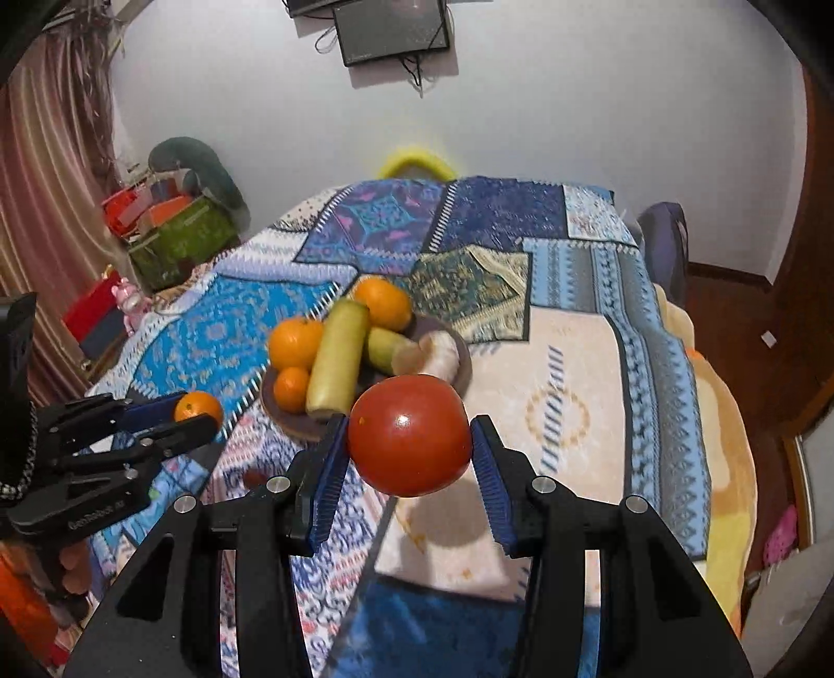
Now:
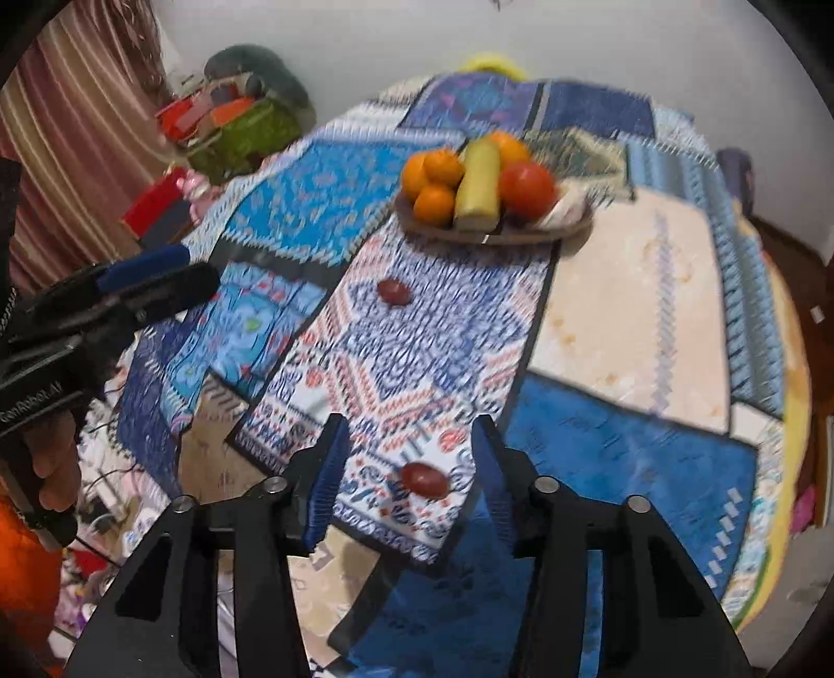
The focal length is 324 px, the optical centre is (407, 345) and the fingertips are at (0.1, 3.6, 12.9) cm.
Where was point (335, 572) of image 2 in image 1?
out of view
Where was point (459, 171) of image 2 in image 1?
[315, 350]
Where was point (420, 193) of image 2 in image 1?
[279, 376]
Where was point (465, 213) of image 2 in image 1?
[313, 409]
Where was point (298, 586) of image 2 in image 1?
out of view
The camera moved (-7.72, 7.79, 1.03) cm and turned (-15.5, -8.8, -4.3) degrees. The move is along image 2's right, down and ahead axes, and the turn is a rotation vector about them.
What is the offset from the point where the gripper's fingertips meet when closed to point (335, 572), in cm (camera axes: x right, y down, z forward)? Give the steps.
In image 1: out of view, so can't triangulate
Depth by eye ≈ 14.6 cm
Right of the camera ≈ -4.1 cm
Down from the camera ≈ 12.8 cm
From the fingertips = (right, down, depth) - fingertips = (-4.1, 12.8, 14.6) - (0.1, 3.6, 12.9) = (-4.2, 9.2, 1.7) cm
Between the fingers? no
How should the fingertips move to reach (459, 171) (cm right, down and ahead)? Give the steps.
In image 1: (315, 350)
Lens distortion: too large to triangulate
Depth by eye ≈ 23.3 cm
Right of the camera ≈ 4.2 cm
Down from the camera ≈ -14.1 cm
From the fingertips = (right, down, depth) - fingertips = (4.2, -14.1, 23.3) - (0.1, 3.6, 12.9) = (4.1, -17.7, 10.4) cm
Between the fingers? no
